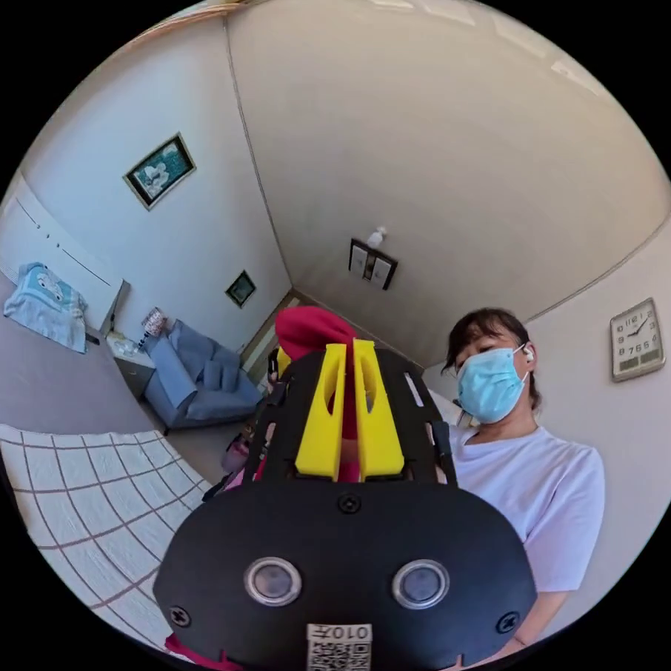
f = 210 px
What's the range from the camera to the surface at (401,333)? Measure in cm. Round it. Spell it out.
Four hundred seventy-one centimetres.

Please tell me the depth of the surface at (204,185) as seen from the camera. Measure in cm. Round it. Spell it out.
Two hundred eleven centimetres.

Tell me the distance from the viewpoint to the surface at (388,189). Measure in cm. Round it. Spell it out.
Two hundred two centimetres.

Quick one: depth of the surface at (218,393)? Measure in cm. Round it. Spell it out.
Three hundred fifty-one centimetres.

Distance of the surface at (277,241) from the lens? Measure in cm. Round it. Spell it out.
Four hundred thirty-five centimetres.

